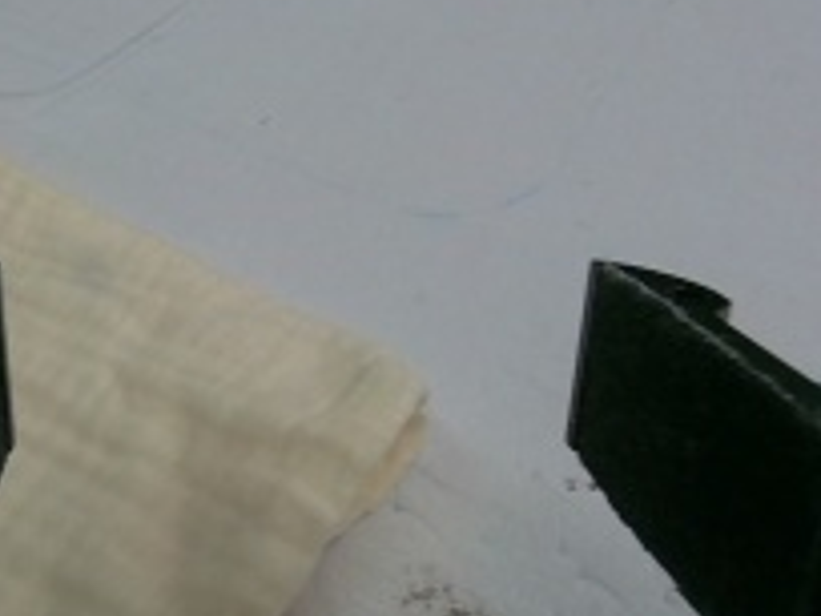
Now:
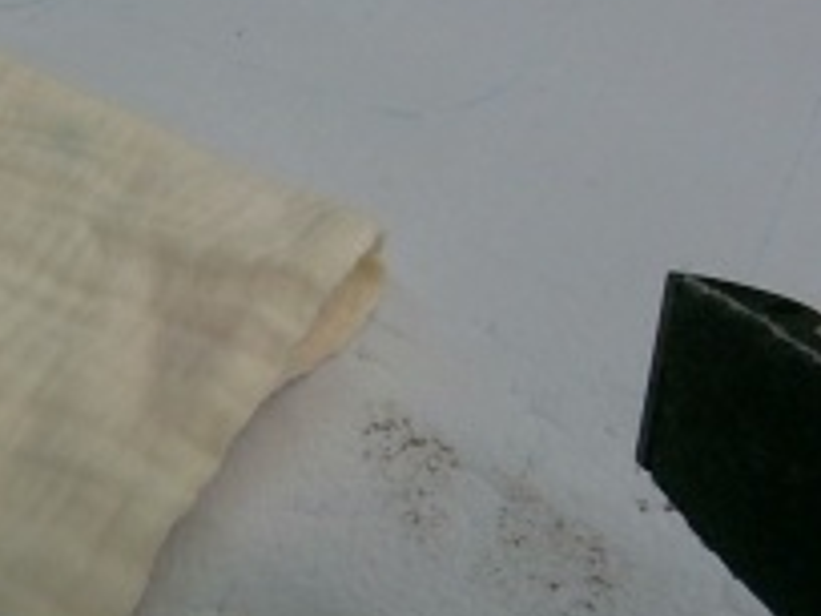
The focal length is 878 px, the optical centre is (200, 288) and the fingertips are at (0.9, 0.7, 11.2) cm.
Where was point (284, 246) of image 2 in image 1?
[322, 410]
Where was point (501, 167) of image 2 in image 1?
[544, 277]
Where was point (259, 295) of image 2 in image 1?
[291, 458]
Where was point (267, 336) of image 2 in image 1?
[300, 504]
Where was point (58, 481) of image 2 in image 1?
out of view
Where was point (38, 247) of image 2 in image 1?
[58, 395]
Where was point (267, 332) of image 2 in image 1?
[300, 500]
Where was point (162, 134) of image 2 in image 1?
[191, 267]
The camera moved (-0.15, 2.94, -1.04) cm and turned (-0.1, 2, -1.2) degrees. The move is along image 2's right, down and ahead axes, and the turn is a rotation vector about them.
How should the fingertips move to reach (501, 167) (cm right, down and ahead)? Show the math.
In image 1: (544, 277)
Lens distortion: small
With the camera's turn undone = (544, 277) rotated by (0.1, -2, 1.2) degrees = (509, 282)
Shift in y = 282 - 167 = 115 px
Pixels from centre = 282 - 288 = -6 px
Depth = (focal length * move down - pixels from centre * move ahead) / shift = (878 * 2.94 - (-6) * (-1.04)) / 115 = (2581.32 - 6.24) / 115 = 2575.08 / 115 = 22.4 cm
Right of the camera = (x - centre x) * depth / focal length = (501 - 200) * 22.4 / 878 = 7.7 cm
Down from the camera = (y - centre y) * depth / focal length = (167 - 288) * 22.4 / 878 = -3.1 cm
From the fingertips = (right, down, depth) - fingertips = (7.7, -3.1, 22.4) - (0.9, 0.7, 11.2) = (6.8, -3.8, 11.2) cm
Between the fingers? no
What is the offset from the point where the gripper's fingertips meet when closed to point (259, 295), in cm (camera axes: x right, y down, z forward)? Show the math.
In image 1: (291, 458)
Lens distortion: small
With the camera's turn undone = (291, 458) rotated by (0.1, -2, 1.2) degrees = (257, 457)
Shift in y = 457 - 295 = 162 px
Pixels from centre = 457 - 288 = 169 px
Depth = (focal length * move down - pixels from centre * move ahead) / shift = (878 * 2.94 - 169 * (-1.04)) / 162 = (2581.32 - (-175.76)) / 162 = 2757.08 / 162 = 17.0 cm
Right of the camera = (x - centre x) * depth / focal length = (259 - 200) * 17.0 / 878 = 1.1 cm
Down from the camera = (y - centre y) * depth / focal length = (295 - 288) * 17.0 / 878 = 0.1 cm
From the fingertips = (right, down, depth) - fingertips = (1.1, 0.1, 17.0) - (0.9, 0.7, 11.2) = (0.2, -0.6, 5.8) cm
Between the fingers? no
